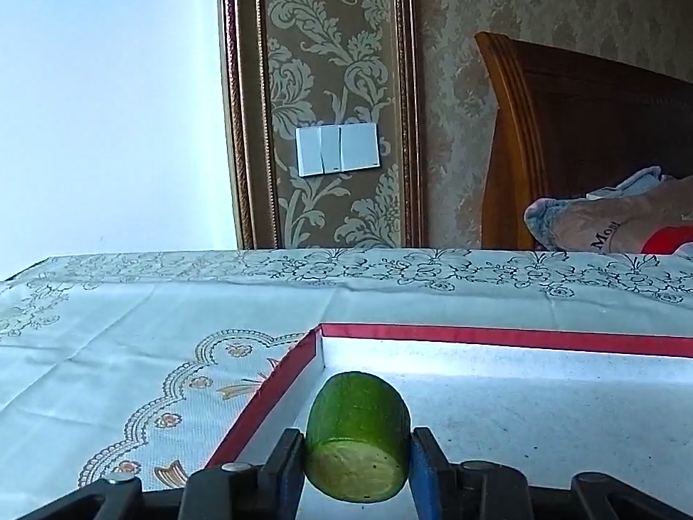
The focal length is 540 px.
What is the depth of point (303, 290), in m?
0.54
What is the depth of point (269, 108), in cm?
87.6
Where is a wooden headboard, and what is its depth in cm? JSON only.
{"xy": [580, 120], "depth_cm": 128.1}
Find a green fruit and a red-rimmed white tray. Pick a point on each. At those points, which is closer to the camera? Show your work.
Green fruit: at (359, 419), depth ≈ 14.3 cm
Red-rimmed white tray: at (691, 419), depth ≈ 29.0 cm
Compare the depths: 14.3 < 29.0
Closer: green fruit
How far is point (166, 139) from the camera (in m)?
0.84
